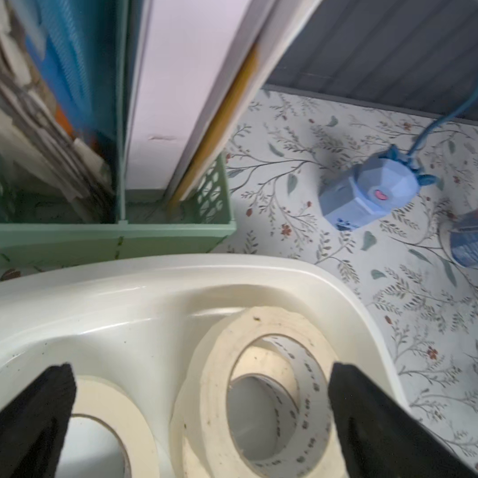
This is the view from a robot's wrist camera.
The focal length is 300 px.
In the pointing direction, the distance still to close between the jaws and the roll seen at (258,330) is 9.4 cm.
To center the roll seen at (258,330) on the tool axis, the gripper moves 4.4 cm right and 8.2 cm down.
